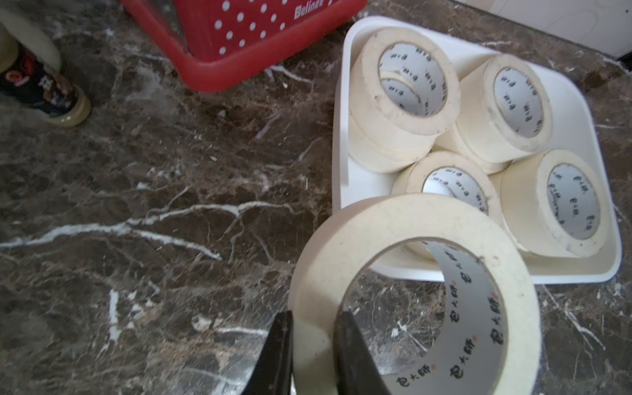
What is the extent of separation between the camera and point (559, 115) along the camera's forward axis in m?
0.317

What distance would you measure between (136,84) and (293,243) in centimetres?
22.7

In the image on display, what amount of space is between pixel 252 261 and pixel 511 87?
1.212ft

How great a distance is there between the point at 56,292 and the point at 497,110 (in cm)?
44.9

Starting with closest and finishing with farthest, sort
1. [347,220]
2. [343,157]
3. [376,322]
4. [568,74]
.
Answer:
[347,220] < [343,157] < [376,322] < [568,74]

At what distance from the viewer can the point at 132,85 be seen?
230mm

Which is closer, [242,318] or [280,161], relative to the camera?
[242,318]

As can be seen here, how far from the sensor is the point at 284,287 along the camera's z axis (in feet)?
0.742

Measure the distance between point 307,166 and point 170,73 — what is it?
177mm

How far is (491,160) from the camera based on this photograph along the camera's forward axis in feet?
0.843

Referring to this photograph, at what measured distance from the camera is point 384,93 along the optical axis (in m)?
0.211

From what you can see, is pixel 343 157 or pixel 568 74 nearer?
pixel 343 157

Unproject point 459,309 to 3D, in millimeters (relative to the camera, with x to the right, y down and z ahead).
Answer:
(82, 60, 125)

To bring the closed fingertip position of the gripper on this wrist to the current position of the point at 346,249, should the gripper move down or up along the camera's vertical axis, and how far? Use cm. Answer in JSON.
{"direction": "up", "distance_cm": 3.0}

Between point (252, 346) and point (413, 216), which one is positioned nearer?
point (413, 216)

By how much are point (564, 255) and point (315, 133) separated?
0.303 meters

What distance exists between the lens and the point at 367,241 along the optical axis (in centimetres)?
9.1

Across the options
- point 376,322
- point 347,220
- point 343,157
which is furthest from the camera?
point 376,322

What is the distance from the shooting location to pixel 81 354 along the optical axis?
0.595ft

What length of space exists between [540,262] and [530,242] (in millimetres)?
37

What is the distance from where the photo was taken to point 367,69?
211 millimetres

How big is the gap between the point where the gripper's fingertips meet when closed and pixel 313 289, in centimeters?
1.8

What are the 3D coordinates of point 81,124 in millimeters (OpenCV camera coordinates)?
(-224, -65, 213)

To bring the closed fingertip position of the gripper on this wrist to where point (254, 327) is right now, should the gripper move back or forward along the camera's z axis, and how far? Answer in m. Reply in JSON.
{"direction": "forward", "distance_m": 0.118}

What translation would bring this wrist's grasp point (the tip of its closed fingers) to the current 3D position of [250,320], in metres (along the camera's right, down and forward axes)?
(-0.062, 0.061, 0.118)

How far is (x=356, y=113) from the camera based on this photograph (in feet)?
0.755

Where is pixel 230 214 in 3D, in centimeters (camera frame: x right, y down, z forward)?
(-8.6, 1.6, 22.9)
